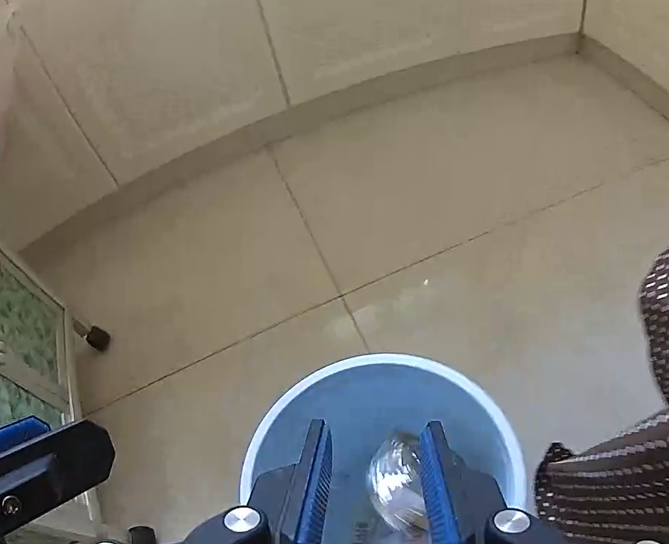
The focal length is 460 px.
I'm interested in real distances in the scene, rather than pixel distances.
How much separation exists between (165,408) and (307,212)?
45.8 centimetres

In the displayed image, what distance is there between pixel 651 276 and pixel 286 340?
1.882 feet

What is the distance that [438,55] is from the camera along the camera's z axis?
1014mm

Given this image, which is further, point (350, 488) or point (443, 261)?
point (443, 261)

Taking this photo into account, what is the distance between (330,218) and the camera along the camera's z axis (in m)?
0.888

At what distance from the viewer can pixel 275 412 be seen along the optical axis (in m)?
0.402

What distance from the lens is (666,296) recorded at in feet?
0.829

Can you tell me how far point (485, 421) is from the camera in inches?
14.50

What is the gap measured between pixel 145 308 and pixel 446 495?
0.863 m

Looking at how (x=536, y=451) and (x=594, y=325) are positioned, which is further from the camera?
(x=594, y=325)

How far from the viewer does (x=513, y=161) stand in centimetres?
89.4

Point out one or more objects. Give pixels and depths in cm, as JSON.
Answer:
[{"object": "light blue round bin", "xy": [269, 416], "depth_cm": 40.1}]

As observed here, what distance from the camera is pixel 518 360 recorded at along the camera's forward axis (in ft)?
2.140

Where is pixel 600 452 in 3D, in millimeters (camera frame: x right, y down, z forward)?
(173, 115, 245)

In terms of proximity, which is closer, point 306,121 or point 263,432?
point 263,432

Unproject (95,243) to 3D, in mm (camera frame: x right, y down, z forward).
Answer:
(-574, -81, 997)

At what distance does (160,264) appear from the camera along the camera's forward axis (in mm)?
909

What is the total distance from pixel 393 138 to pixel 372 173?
0.121 metres
